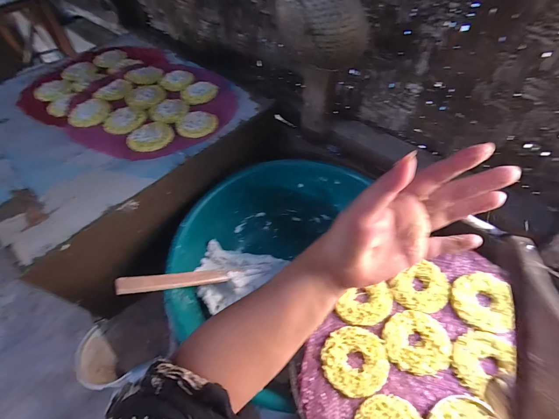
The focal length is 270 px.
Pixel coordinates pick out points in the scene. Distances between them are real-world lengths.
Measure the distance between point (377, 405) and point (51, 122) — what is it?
84.3 cm

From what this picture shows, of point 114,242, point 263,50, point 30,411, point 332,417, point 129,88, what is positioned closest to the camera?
point 332,417

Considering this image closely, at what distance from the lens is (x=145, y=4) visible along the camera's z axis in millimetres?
999

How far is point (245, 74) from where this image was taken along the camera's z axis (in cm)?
85.3

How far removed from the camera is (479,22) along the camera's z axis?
44.5cm

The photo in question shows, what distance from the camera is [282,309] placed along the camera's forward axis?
0.815 feet

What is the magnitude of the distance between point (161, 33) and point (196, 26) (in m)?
0.257

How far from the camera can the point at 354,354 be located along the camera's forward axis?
1.177 feet

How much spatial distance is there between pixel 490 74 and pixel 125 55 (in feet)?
2.670

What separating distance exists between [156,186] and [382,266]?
0.385m

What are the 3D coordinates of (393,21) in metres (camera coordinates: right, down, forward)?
(0.218, -0.359, 0.522)

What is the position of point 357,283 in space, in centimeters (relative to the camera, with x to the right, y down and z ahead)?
(6.7, 6.4, 23.7)

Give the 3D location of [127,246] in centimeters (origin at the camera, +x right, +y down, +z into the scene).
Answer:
(-28.3, 6.9, 50.8)

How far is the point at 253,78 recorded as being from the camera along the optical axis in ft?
2.758

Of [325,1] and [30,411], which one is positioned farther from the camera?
[30,411]

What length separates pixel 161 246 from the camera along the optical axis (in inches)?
23.19

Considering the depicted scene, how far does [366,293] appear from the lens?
0.407 m

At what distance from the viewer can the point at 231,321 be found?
0.261 meters

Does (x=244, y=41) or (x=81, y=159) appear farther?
(x=244, y=41)

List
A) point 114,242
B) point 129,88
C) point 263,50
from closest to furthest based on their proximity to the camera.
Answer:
point 114,242, point 129,88, point 263,50

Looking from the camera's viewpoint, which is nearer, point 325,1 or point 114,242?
point 325,1

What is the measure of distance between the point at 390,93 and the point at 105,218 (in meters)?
0.624

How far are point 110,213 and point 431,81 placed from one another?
0.639 meters
